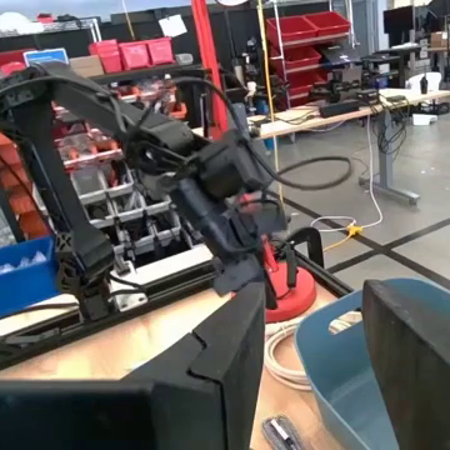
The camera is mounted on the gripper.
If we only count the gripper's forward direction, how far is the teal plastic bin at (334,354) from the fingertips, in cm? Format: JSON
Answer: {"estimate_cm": 30.2}
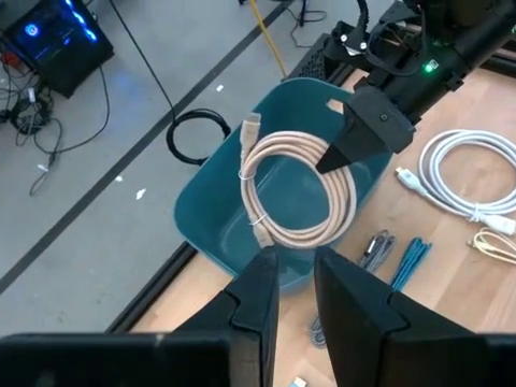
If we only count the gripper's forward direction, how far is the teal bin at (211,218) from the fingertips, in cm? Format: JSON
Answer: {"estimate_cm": 35.6}
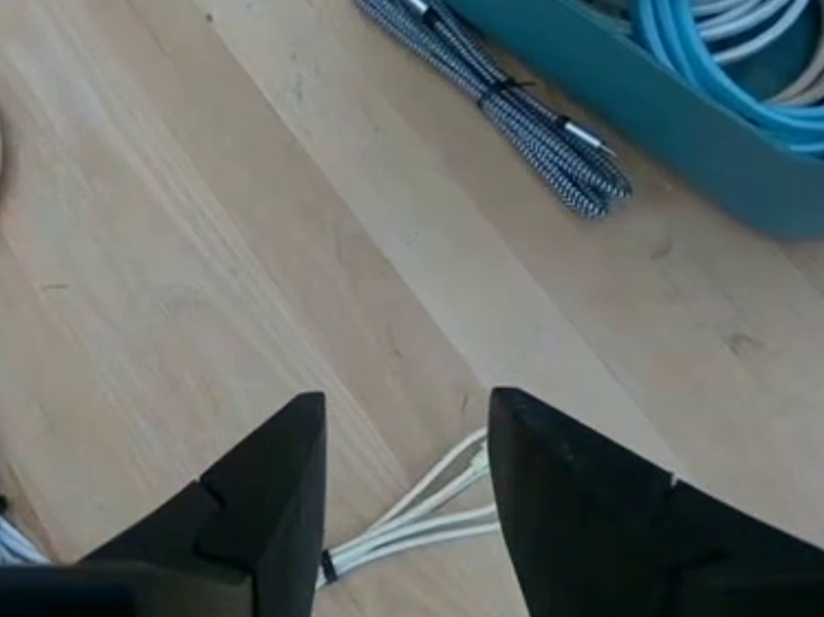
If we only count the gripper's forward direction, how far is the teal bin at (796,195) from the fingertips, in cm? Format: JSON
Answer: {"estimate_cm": 15.8}
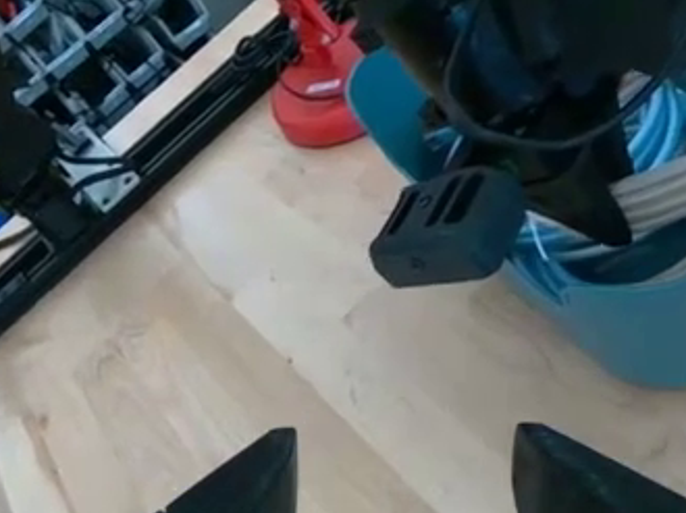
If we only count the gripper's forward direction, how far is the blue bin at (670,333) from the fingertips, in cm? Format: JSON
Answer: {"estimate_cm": 17.8}
